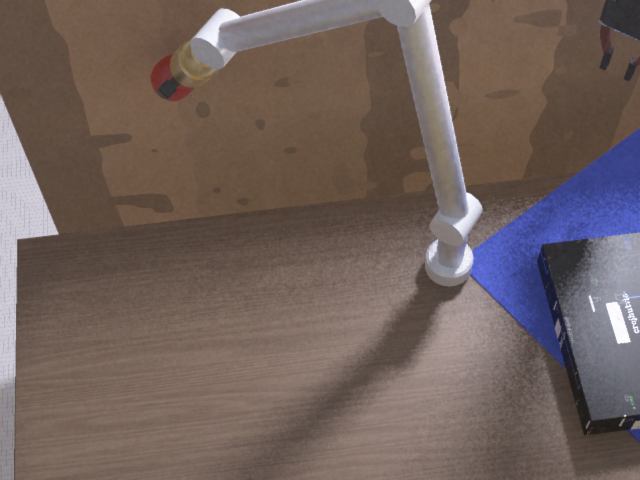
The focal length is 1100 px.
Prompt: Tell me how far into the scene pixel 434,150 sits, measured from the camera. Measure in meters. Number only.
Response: 1.48

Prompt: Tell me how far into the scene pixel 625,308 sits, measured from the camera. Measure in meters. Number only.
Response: 1.63

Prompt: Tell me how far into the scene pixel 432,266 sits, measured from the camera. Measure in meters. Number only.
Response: 1.70

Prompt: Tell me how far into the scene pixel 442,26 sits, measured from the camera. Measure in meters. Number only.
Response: 1.84

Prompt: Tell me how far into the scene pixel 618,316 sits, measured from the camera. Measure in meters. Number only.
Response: 1.63

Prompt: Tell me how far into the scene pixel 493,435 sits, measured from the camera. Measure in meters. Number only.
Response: 1.59

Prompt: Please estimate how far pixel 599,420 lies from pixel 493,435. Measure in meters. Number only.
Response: 0.15

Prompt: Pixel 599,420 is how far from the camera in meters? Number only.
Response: 1.54

